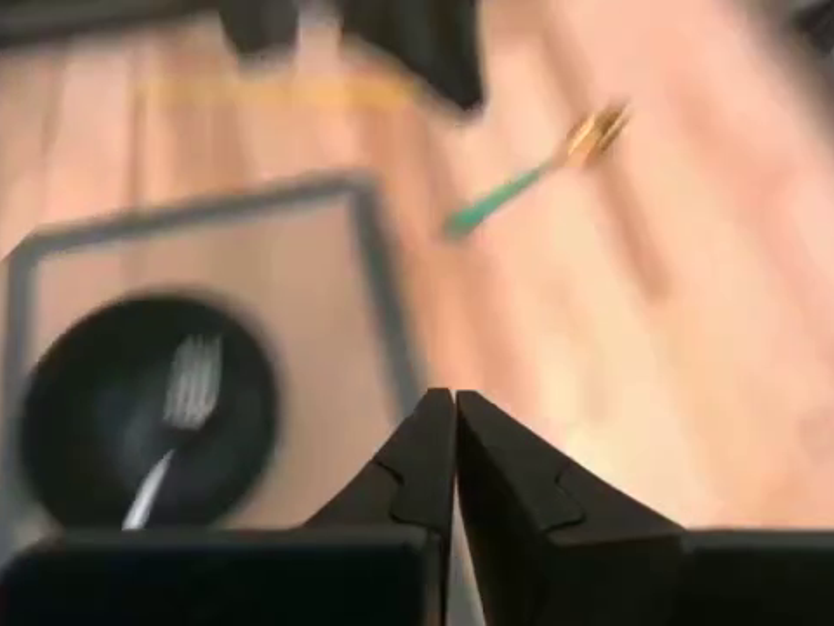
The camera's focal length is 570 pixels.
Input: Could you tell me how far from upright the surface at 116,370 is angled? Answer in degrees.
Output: 34 deg.
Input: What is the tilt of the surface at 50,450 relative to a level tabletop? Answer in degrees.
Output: 61 deg.
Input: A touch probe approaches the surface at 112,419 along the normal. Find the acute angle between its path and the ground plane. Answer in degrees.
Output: 55 deg.
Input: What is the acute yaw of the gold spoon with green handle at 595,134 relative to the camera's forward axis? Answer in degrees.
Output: 50 deg.
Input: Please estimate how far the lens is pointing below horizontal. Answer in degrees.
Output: 66 deg.
